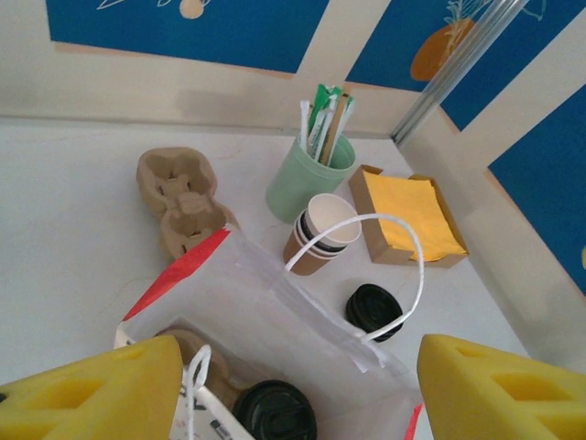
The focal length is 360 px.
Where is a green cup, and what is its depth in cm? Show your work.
Location: (302, 178)
Opposite edges: (284, 161), (333, 190)
Span in pixels = √((333 - 284)² + (190 - 161)²) = 57 px
Real span ≈ 9.4 cm
Depth = focal length · real span / span in pixels = 360 · 9.4 / 57 = 59.4 cm
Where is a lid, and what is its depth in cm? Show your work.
Location: (273, 410)
Opposite edges: (233, 410), (312, 410)
Span in pixels = 312 - 233 = 79 px
Real span ≈ 8.0 cm
Depth = focal length · real span / span in pixels = 360 · 8.0 / 79 = 36.5 cm
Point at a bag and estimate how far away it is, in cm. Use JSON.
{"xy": [226, 291], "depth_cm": 36.4}
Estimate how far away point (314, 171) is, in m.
0.563
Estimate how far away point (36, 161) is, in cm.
54.1
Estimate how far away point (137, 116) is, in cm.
67.5
